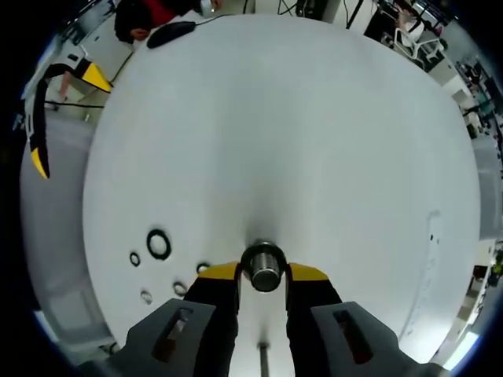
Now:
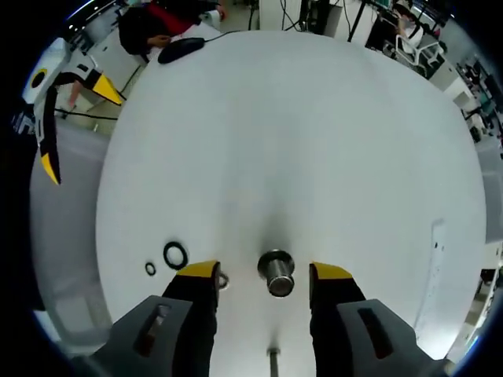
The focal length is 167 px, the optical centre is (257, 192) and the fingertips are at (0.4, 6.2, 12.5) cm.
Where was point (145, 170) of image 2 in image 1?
[130, 159]
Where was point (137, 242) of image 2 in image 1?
[122, 232]
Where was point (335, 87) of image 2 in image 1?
[330, 76]
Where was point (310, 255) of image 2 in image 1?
[296, 250]
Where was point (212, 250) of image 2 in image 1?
[196, 240]
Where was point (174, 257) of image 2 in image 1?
[157, 246]
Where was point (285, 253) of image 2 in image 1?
[272, 246]
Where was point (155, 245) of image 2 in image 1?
[138, 234]
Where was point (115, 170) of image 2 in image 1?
[101, 160]
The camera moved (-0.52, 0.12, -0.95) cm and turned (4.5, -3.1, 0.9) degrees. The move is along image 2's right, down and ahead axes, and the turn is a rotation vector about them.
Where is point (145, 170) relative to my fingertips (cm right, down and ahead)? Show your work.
Match in image 1: (130, 159)
Lens distortion: too large to triangulate
Estimated depth ≈ 18.9 cm
Right of the camera ≈ -15.3 cm
Down from the camera ≈ -2.9 cm
Offset = (right, down, depth) - fingertips = (-15.3, -2.9, 18.9) - (0.4, 6.2, 12.5) = (-15.7, -9.1, 6.4) cm
Between the fingers? no
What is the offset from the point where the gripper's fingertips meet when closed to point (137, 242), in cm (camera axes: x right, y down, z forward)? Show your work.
Match in image 1: (122, 232)
Lens distortion: too large to triangulate
Estimated depth ≈ 17.0 cm
Right of the camera ≈ -15.6 cm
Down from the camera ≈ 6.6 cm
Offset = (right, down, depth) - fingertips = (-15.6, 6.6, 17.0) - (0.4, 6.2, 12.5) = (-16.0, 0.4, 4.5) cm
Between the fingers? no
